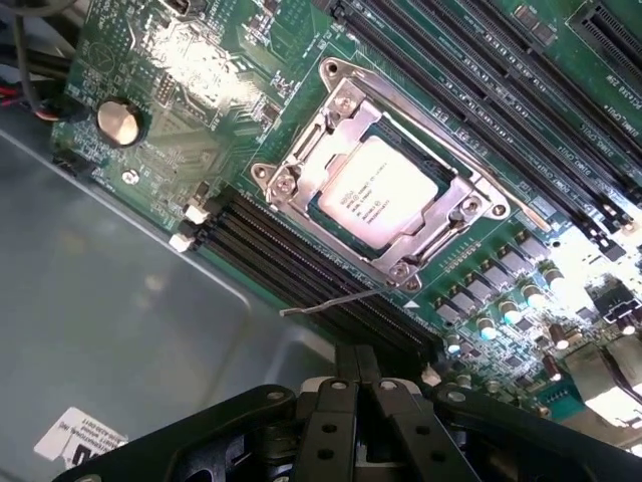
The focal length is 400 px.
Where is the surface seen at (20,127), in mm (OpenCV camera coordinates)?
(-152, -60, 198)

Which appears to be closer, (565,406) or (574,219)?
(574,219)

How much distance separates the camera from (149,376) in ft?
0.516

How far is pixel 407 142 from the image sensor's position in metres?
0.162

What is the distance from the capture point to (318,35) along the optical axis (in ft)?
0.501

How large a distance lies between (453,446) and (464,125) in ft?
0.399

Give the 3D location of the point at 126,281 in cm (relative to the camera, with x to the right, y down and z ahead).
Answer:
(-8.9, 1.7, 18.0)

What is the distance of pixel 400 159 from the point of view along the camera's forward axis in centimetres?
16.4

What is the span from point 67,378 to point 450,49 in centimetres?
18.2

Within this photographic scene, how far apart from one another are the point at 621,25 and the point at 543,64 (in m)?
0.023

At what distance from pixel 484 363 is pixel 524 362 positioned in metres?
0.021

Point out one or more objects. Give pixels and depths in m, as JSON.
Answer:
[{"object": "thin lever", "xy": [331, 303], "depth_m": 0.213}, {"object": "cpu cover", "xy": [335, 116], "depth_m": 0.163}, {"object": "green board", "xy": [190, 110], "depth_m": 0.177}]

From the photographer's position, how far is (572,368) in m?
0.199

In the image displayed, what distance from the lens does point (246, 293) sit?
219 mm

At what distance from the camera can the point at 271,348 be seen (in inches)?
8.12

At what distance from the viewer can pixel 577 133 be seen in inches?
5.86

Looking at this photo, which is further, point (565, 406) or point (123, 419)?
point (565, 406)
